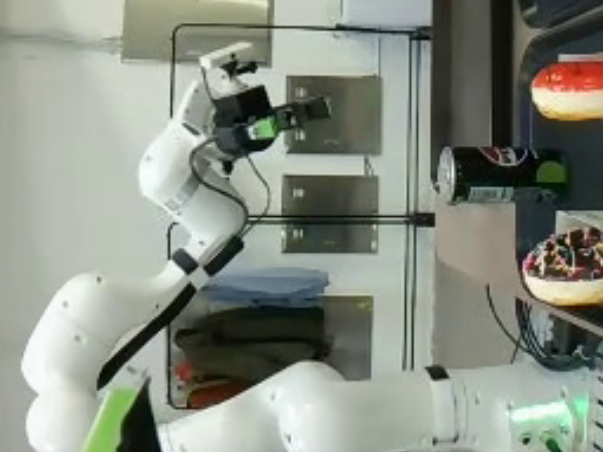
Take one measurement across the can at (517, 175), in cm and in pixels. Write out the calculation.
Actual size ≈ 12.3 cm
Endpoints: (438, 175), (566, 175)
Size in pixels = 566 − 438 = 128 px
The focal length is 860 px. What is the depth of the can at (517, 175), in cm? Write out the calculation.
Depth = focal length × actual size ÷ size in pixels = 860 × 12.3 ÷ 128 = 82.6 cm
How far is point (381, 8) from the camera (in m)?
4.011
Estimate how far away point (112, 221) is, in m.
4.242
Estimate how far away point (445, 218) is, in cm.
123.4
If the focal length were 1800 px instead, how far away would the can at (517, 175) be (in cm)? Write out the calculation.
Depth = focal length × actual size ÷ size in pixels = 1800 × 12.3 ÷ 128 = 173.0 cm
